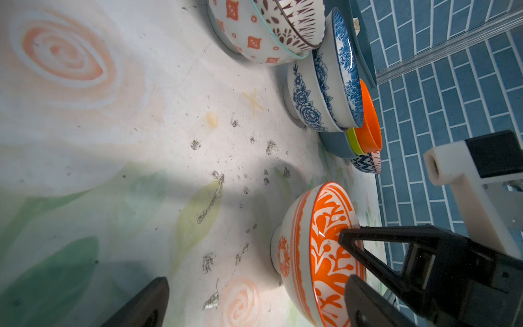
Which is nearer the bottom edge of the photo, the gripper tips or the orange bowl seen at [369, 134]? the gripper tips
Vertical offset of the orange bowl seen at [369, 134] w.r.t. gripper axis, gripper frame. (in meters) up 0.019m
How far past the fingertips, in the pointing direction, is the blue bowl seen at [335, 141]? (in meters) 0.221m
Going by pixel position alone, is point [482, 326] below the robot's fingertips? yes
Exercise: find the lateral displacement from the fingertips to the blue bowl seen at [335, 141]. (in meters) right 0.128m
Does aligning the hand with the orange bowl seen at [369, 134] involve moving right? yes
